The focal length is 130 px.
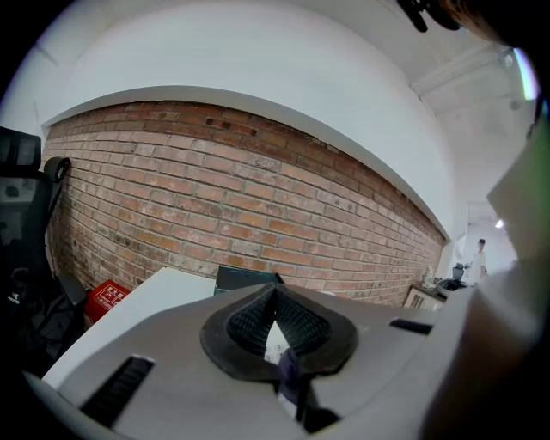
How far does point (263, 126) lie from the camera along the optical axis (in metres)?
0.482

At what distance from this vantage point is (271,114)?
414 mm

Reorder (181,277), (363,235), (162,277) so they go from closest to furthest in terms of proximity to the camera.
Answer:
1. (162,277)
2. (181,277)
3. (363,235)

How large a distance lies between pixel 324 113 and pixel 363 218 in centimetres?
54.6

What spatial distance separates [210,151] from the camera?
17.64 inches

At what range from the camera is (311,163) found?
1.765 feet

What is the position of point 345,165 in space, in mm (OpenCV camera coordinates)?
(357, -273, 578)

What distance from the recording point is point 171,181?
42.3 centimetres

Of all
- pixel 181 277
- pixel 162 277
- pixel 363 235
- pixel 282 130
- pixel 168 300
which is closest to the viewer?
pixel 168 300

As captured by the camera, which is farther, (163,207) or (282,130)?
(282,130)

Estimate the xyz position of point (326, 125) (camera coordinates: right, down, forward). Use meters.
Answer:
(0.191, -0.343, 0.396)

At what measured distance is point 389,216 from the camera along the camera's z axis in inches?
26.90

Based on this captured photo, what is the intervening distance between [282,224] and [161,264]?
54.4 cm

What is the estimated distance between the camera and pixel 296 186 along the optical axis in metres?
0.530

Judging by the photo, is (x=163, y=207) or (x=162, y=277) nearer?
(x=162, y=277)

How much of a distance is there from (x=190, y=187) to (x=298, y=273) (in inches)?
22.93

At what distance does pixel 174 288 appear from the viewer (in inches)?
13.54

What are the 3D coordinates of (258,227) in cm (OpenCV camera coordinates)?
(-6.6, 3.1, 50.8)

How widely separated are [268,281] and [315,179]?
1.542 feet

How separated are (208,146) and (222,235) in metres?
0.362

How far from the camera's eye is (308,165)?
535mm

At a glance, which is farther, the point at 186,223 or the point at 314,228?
the point at 314,228

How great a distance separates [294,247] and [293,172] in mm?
322
